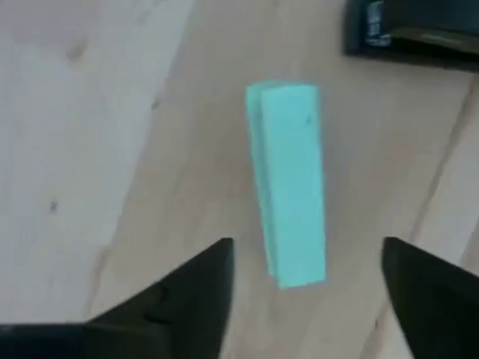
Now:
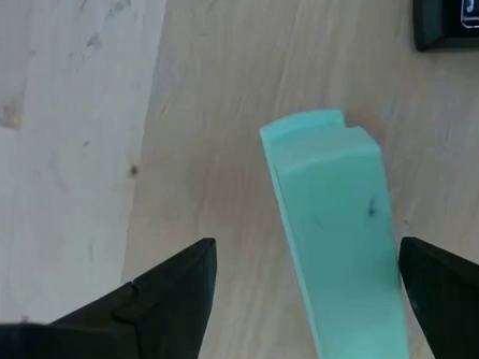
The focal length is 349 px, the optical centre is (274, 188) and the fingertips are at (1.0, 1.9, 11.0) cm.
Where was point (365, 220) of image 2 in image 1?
[304, 126]
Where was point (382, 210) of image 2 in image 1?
[314, 121]
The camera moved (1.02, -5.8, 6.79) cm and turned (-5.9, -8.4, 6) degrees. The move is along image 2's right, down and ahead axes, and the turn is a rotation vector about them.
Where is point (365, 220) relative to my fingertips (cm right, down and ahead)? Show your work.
Same point in image 1: (304, 126)
Lens distortion: small
With the camera's turn undone = (304, 126) rotated by (5.9, 8.4, -6) degrees = (349, 81)
Shift in y = 81 - 220 = -139 px
Pixels from centre = 81 - 188 = -107 px
Depth = (focal length * move down - pixels from centre * move ahead) / shift = (349 * (-5.8) - (-107) * 6.79) / (-139) = (-2024.2 - (-726.53)) / (-139) = -1297.67 / (-139) = 9.3 cm
Right of the camera = (x - centre x) * depth / focal length = (365 - 274) * 9.3 / 349 = 2.4 cm
Down from the camera = (y - centre y) * depth / focal length = (220 - 188) * 9.3 / 349 = 0.9 cm
From the fingertips = (right, down, depth) - fingertips = (2.4, 0.9, 9.3) - (1.0, 1.9, 11.0) = (1.4, -1.0, -1.7) cm
Between the fingers? maybe
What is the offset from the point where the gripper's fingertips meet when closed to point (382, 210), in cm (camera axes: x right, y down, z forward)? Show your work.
Same point in image 1: (314, 121)
Lens distortion: small
With the camera's turn undone = (314, 121) rotated by (5.9, 8.4, -6) degrees = (359, 74)
Shift in y = 74 - 210 = -136 px
Pixels from centre = 74 - 188 = -114 px
Depth = (focal length * move down - pixels from centre * move ahead) / shift = (349 * (-5.8) - (-114) * 6.79) / (-136) = (-2024.2 - (-774.06)) / (-136) = -1250.14 / (-136) = 9.2 cm
Right of the camera = (x - centre x) * depth / focal length = (382 - 274) * 9.2 / 349 = 2.8 cm
Down from the camera = (y - centre y) * depth / focal length = (210 - 188) * 9.2 / 349 = 0.6 cm
From the fingertips = (right, down, depth) - fingertips = (2.8, 0.6, 9.2) - (1.0, 1.9, 11.0) = (1.8, -1.3, -1.8) cm
Between the fingers? no
